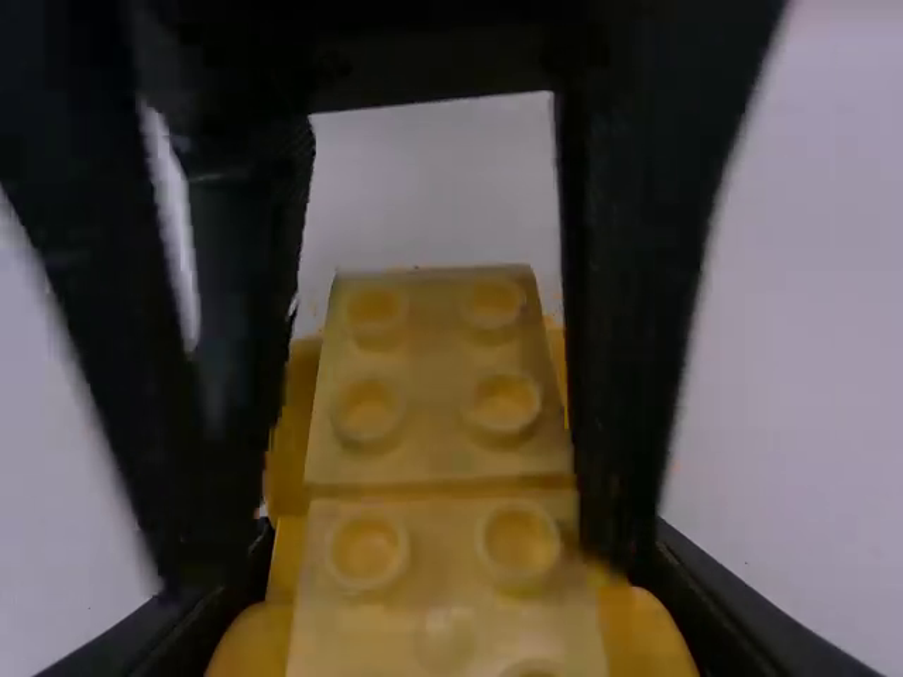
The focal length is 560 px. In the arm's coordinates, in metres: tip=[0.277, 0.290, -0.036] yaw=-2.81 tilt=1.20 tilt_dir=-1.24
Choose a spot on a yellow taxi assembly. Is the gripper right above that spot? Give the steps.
Yellow taxi assembly: pixel (439, 425)
Where the gripper would land: (457, 547)
Gap right in the image ≈ -0.002 m
Gap up in the image ≈ 0.000 m
Image right, in the arm's axes = (cos(yaw), sin(yaw)) = (cos(-2.81), sin(-2.81)) = (-0.946, -0.326)
Image up, in the arm's axes = (-sin(yaw), cos(yaw)) = (0.326, -0.946)
Move = gap right * image right + gap up * image up = -0.002 * (-0.946, -0.326) + 0.000 * (0.326, -0.946) = (0.002, 0.001) m
New position = tip + move = (0.277, 0.290) + (0.002, 0.001) = (0.279, 0.291) m
Distance to move = sqrt(0.002^2 + 0.001^2) = 0.002 m
Lined up (within 0.02 m)? 0.002 < 0.02, so yes
